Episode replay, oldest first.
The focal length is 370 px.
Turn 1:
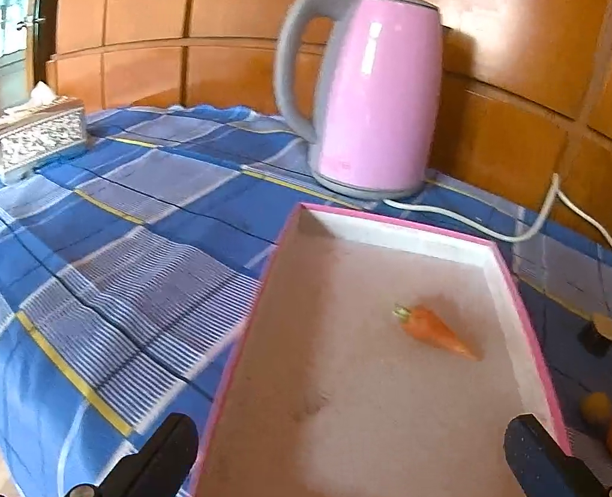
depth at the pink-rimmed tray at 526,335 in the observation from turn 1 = 218 millimetres
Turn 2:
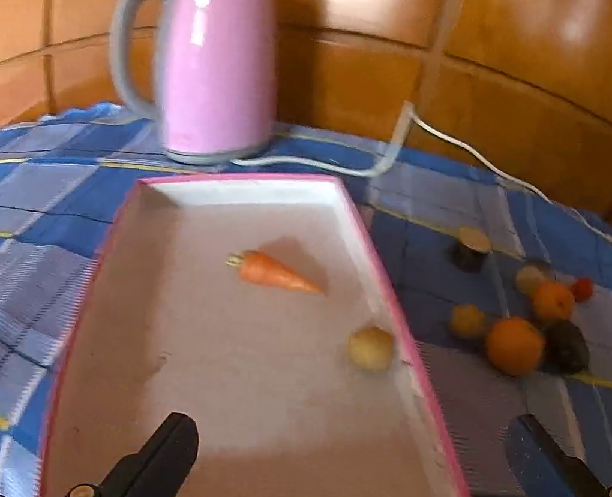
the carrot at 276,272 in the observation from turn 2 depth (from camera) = 247 millimetres
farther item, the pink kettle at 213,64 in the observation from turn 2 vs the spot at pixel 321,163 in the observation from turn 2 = The spot at pixel 321,163 in the observation from turn 2
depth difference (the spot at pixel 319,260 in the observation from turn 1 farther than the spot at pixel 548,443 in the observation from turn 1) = 236 millimetres
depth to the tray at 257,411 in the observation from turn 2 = 177 millimetres
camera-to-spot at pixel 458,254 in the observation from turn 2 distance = 308 millimetres
